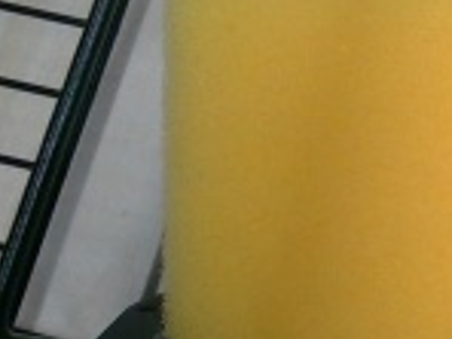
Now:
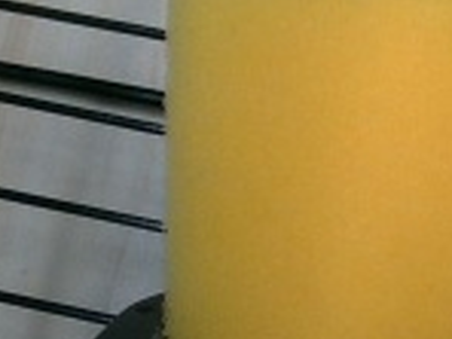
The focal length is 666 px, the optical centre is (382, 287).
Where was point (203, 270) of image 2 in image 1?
moved
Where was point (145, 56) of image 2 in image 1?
out of view
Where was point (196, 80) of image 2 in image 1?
moved
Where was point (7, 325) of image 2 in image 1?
out of view
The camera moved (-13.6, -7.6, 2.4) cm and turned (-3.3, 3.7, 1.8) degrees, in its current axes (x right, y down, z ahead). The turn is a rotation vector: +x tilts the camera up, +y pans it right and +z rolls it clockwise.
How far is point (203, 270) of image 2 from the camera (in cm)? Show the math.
In image 1: it moved, so can't triangulate
Estimated depth ≈ 7.5 cm
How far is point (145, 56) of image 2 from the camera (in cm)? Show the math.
In image 1: out of view, so can't triangulate
Estimated depth ≈ 15.0 cm
